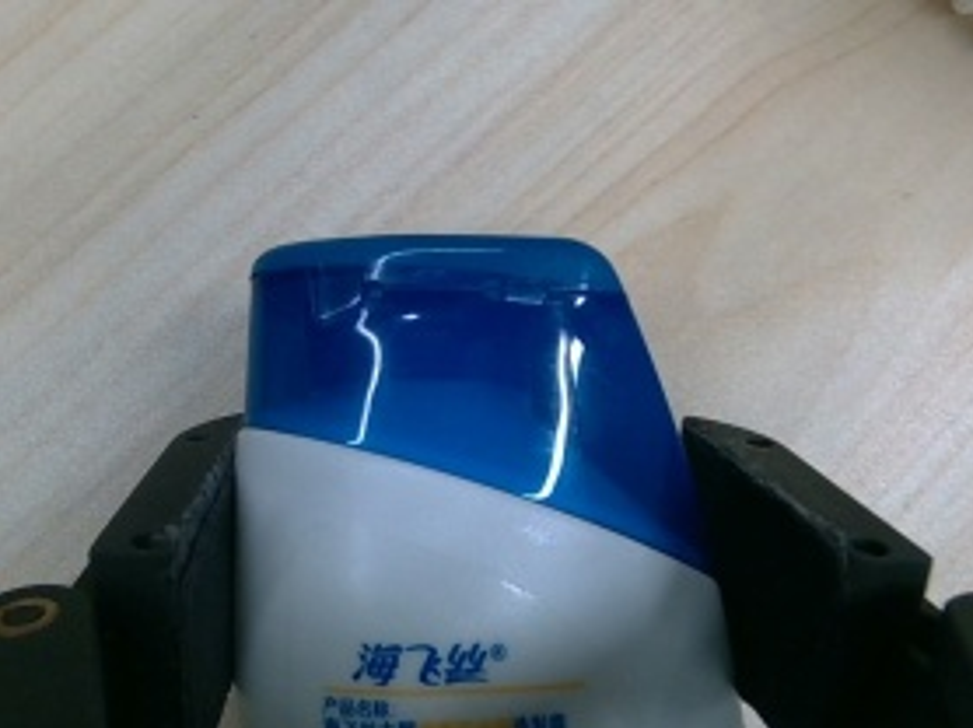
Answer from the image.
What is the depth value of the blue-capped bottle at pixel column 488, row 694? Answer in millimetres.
62 mm or so.

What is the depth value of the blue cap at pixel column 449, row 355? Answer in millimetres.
65 mm or so.

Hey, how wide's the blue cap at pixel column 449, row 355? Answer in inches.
I'd say 0.9 in.

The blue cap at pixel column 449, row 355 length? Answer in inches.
It's about 1.6 in long.

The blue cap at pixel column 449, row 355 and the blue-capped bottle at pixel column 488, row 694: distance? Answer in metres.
Approximately 0.028 m.

